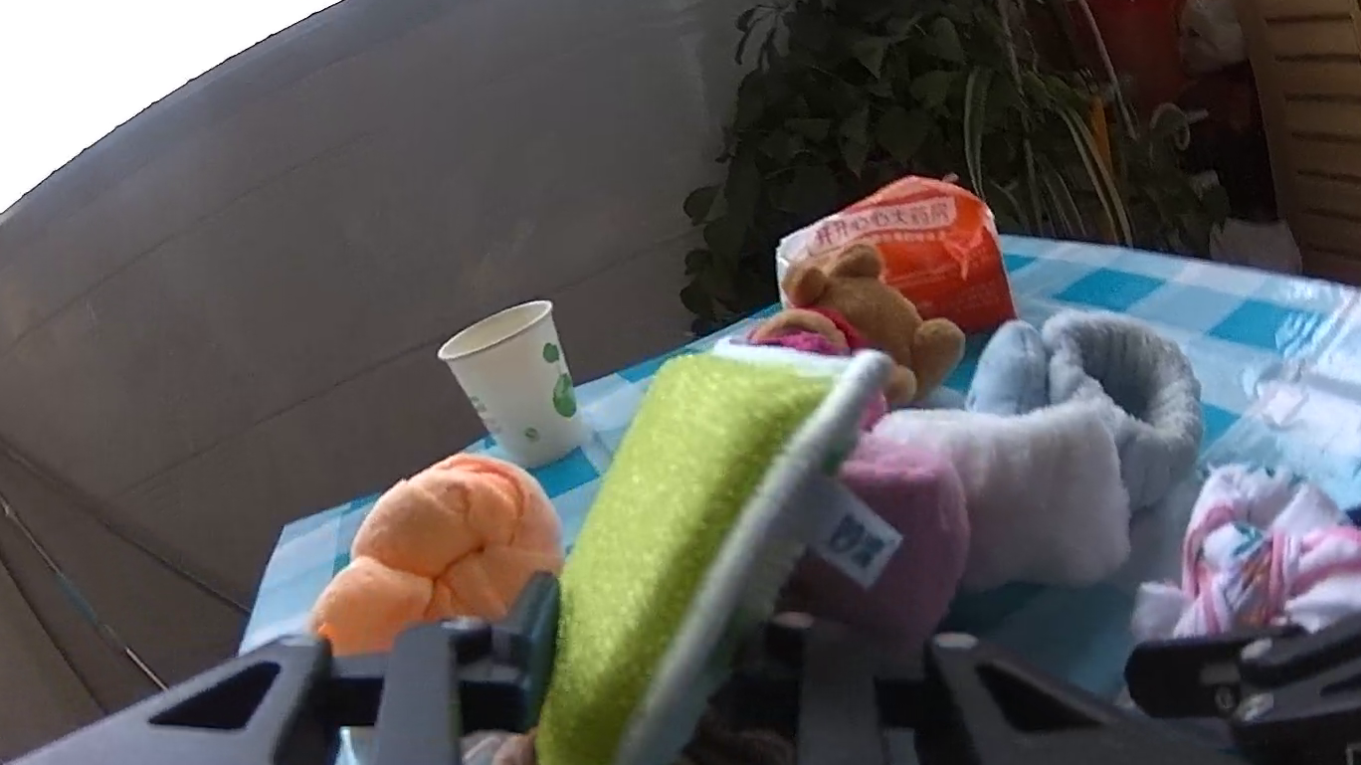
Prompt: If the camera were level and pointing due south, would the potted plant be toward the east or west?
Options: west | east
Response: west

Prompt: If someone pokes the right side of the white paper cup from the camera's perspective, does it slide farther or closer with respect to the potted plant?
Options: closer | farther
Response: farther

Prompt: If a sonar at the camera pinged, whose echo would come back last, the white paper cup or the potted plant?
Options: the white paper cup | the potted plant
Response: the potted plant

Prompt: If the picture were mirrored top-to-bottom, would the white paper cup then sit nearer the top edge than the potted plant?
Options: no | yes
Response: yes

